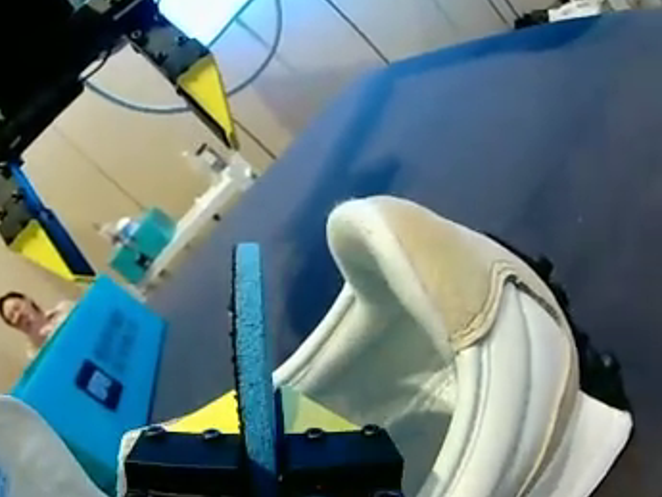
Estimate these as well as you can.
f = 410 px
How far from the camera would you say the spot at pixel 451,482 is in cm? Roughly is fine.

7 cm.

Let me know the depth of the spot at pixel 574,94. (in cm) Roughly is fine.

26 cm.

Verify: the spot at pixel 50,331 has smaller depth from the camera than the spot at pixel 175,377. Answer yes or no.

No.

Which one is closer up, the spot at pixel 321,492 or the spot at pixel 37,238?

The spot at pixel 321,492.

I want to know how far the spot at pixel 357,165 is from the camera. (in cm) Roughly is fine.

50 cm.

